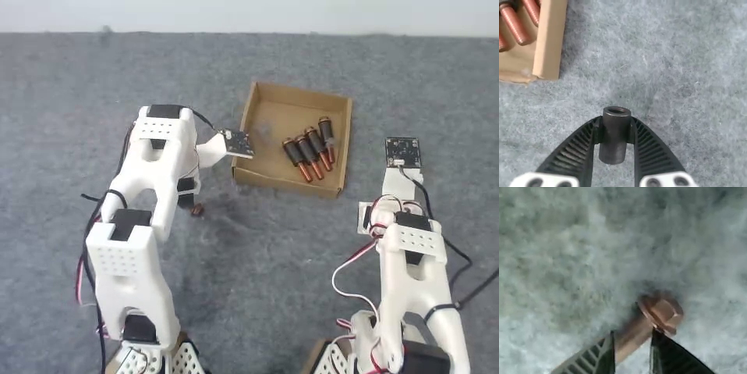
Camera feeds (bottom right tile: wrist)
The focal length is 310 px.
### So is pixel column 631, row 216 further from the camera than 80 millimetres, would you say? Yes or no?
Yes.

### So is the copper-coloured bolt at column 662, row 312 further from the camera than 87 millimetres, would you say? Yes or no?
Yes.

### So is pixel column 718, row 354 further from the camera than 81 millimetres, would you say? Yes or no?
Yes.

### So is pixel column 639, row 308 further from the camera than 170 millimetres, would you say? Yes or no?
No.

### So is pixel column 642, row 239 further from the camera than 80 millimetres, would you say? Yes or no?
Yes.

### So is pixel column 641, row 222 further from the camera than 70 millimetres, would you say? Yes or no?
Yes.

